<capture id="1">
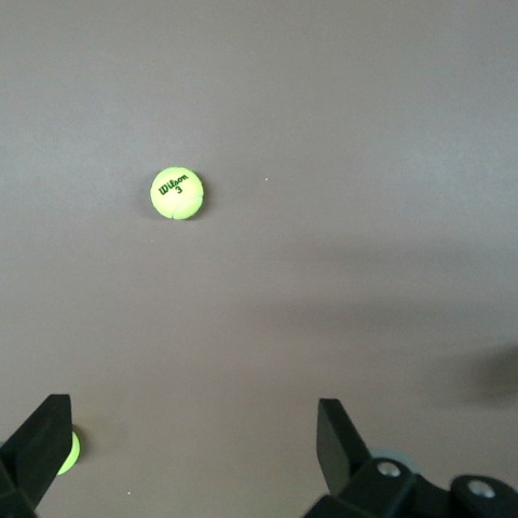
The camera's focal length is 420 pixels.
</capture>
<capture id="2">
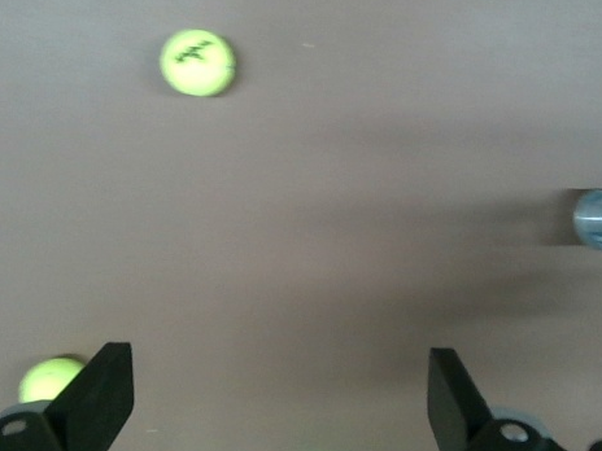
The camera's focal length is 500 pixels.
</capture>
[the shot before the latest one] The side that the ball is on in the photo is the left.
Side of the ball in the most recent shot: left.
